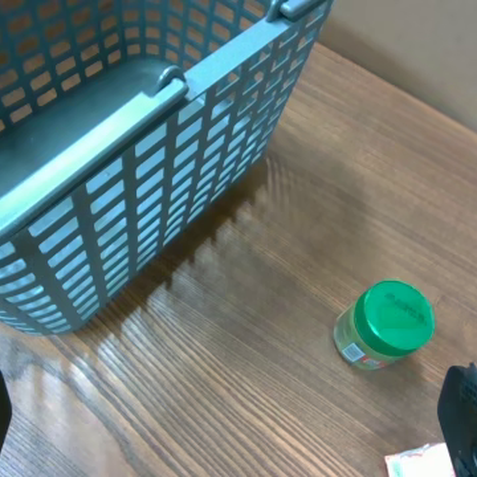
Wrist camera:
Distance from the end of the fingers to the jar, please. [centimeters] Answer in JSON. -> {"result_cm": 31.4}
